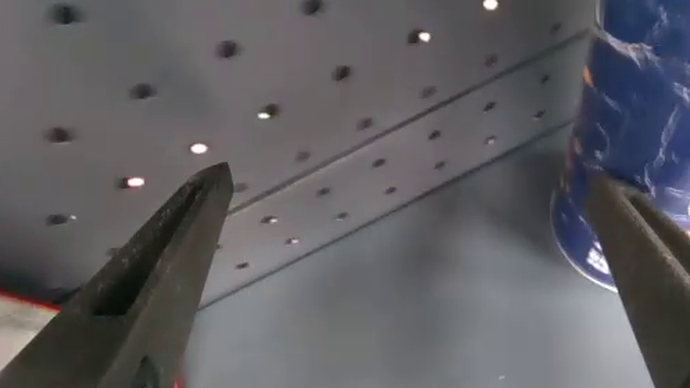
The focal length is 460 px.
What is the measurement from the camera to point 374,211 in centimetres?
21.4

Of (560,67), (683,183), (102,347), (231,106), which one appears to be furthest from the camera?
(560,67)

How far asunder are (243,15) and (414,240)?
0.124m

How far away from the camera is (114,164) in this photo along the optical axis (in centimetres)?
14.3

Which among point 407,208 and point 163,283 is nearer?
point 163,283

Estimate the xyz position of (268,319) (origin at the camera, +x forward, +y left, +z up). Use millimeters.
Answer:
(211, 34, -57)

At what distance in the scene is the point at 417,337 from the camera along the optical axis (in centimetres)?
18.8

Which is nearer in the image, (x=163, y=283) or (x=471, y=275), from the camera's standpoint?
(x=163, y=283)

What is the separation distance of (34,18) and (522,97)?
0.543 ft

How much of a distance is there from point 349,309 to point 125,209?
3.87 inches

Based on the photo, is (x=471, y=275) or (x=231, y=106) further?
(x=471, y=275)

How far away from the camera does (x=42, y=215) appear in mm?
147

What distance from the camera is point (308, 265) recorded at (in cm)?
21.7

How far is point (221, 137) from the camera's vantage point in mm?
151

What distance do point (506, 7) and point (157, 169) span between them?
12.5cm

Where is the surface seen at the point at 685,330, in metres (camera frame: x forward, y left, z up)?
(0.083, -0.064, -0.026)

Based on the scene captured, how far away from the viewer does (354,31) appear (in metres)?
0.139

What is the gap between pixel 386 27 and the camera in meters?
0.142

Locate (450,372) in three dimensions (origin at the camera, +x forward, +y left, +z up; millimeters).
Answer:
(179, -42, -71)

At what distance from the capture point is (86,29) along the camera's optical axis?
0.111m

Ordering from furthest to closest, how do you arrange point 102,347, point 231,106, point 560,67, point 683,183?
1. point 560,67
2. point 231,106
3. point 683,183
4. point 102,347

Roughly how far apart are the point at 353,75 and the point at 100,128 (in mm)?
75

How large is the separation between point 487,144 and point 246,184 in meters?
0.108
